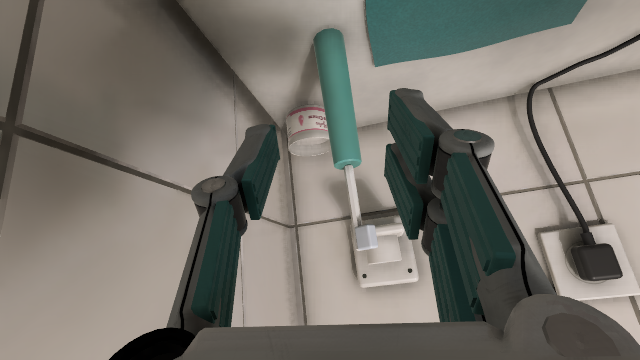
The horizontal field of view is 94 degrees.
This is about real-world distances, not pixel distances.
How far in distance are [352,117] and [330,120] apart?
0.019 m

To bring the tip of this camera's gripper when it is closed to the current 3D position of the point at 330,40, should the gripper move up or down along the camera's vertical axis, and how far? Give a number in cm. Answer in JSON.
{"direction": "up", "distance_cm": 11.6}

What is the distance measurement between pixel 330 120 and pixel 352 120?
1.9 centimetres

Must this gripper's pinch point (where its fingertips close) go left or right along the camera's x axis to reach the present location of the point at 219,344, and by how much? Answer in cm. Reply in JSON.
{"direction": "left", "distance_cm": 2.0}

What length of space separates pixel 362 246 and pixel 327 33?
0.628ft

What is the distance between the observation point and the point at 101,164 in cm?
16.1

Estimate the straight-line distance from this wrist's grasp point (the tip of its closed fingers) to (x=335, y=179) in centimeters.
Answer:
34.2

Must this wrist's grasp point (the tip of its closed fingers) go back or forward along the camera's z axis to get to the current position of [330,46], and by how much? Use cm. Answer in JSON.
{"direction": "forward", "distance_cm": 14.0}

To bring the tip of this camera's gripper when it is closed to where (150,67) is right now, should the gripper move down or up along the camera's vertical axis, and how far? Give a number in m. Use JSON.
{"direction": "up", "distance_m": 0.070}

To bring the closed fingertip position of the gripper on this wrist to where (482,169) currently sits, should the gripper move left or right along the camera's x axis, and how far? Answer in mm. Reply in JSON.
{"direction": "right", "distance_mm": 35}

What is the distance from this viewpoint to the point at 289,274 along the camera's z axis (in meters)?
0.427

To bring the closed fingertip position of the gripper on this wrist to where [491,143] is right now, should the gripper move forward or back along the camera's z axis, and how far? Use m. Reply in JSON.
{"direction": "back", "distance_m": 0.046}

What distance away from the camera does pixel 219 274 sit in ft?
0.233

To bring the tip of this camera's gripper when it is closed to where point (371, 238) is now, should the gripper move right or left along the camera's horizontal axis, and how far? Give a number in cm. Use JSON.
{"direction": "right", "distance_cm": 3.3}

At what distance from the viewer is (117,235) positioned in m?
0.163

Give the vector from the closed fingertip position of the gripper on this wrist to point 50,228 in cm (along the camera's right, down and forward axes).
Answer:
(-12.3, 3.1, 0.1)

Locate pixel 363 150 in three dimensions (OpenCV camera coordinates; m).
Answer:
(0.069, -0.047, 0.473)

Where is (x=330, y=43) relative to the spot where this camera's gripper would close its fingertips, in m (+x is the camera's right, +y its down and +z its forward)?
(0.004, -0.113, 0.141)

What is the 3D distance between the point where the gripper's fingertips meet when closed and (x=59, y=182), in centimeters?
12.6

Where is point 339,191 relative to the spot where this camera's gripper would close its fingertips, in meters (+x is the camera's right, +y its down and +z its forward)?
(0.025, 0.028, 0.334)
